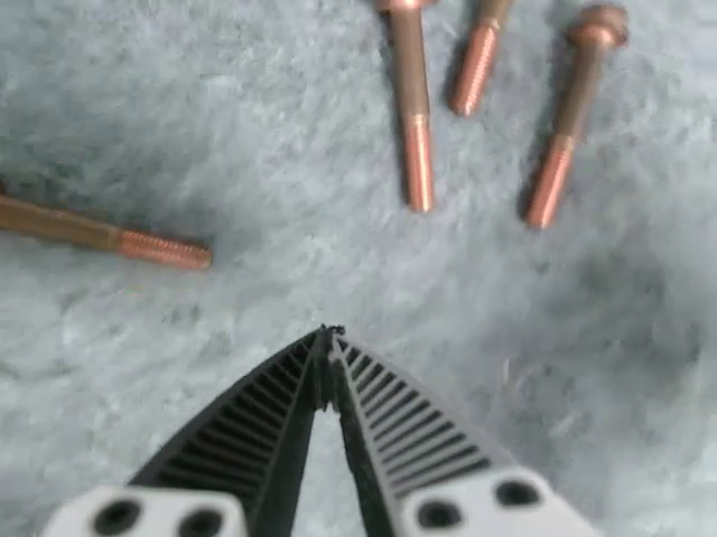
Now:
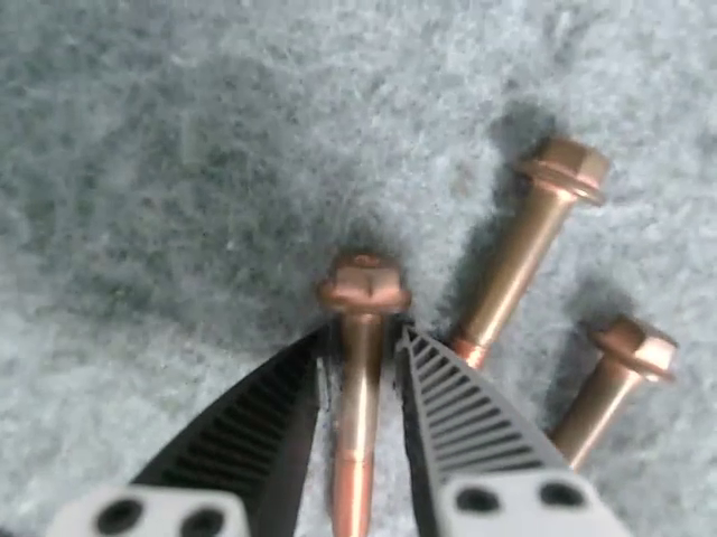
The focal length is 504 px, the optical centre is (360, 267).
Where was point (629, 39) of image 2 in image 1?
out of view
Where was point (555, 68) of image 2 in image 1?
out of view
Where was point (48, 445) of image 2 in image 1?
[186, 159]
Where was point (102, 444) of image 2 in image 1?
[224, 155]
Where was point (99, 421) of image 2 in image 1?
[220, 137]
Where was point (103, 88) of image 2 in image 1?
out of view
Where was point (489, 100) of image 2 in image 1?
out of view
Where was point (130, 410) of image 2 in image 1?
[241, 126]
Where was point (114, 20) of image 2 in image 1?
out of view
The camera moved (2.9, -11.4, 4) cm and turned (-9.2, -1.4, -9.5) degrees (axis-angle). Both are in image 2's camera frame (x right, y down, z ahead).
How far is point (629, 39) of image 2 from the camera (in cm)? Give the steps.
Same point in image 1: out of view, so can't triangulate
Depth by eye ~ 11.3 cm
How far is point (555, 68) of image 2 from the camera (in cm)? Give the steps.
Same point in image 1: out of view, so can't triangulate
Depth by eye ~ 11.4 cm
